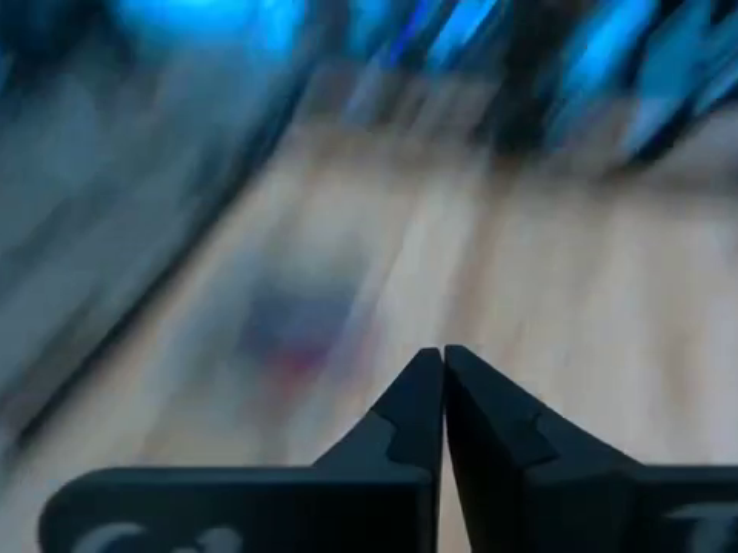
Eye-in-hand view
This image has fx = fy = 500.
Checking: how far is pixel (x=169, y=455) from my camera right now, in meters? 0.413 m
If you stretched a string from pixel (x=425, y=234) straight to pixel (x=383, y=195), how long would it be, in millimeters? 82 mm
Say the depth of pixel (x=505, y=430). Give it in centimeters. 6.7 cm
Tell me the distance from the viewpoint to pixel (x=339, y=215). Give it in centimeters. 58.1 cm
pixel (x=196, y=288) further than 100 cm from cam no
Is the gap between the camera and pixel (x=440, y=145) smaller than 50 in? yes
